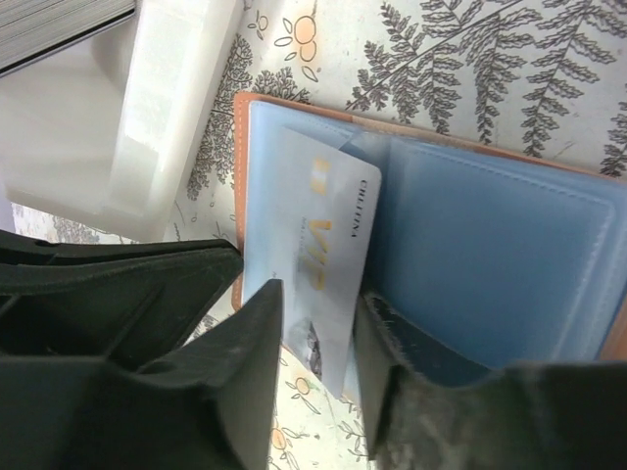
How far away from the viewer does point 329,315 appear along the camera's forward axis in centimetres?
14.8

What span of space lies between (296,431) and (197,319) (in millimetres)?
71

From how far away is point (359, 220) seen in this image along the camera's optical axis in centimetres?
13.0

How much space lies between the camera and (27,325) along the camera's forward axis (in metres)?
0.154

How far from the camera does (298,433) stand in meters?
0.195

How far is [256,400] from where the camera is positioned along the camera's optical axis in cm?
8.2

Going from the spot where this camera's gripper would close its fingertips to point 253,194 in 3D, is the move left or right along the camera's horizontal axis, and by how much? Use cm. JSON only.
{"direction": "left", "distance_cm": 2.6}

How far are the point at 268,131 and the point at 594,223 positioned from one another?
111 millimetres

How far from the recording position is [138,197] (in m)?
0.188

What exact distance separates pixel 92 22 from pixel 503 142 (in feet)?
0.729

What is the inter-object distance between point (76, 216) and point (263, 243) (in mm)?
89

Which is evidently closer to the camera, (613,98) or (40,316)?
(613,98)

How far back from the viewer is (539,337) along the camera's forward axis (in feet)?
0.330

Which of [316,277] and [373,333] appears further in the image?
[316,277]

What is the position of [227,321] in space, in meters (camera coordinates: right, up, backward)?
(-0.021, -0.021, -0.103)

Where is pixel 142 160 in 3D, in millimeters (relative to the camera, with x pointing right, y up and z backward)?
(-71, 31, -178)

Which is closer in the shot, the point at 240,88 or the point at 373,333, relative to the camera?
the point at 373,333

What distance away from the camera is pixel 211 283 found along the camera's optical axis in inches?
7.23

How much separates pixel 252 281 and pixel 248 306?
2.99 inches

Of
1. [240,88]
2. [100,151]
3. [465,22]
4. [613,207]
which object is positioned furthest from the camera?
[100,151]

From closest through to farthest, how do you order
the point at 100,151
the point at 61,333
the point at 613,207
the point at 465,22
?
the point at 613,207 → the point at 465,22 → the point at 61,333 → the point at 100,151

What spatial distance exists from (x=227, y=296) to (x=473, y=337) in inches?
5.44

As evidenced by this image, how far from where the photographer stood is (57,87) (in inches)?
9.95

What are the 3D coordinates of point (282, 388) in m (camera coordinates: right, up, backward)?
(-0.015, -0.072, -0.199)

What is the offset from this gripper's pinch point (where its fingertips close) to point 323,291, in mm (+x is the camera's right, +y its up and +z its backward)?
(2, 0, 0)

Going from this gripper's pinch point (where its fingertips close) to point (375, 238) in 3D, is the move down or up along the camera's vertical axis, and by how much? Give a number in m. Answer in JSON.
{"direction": "up", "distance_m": 0.019}

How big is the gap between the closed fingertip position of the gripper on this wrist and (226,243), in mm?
67
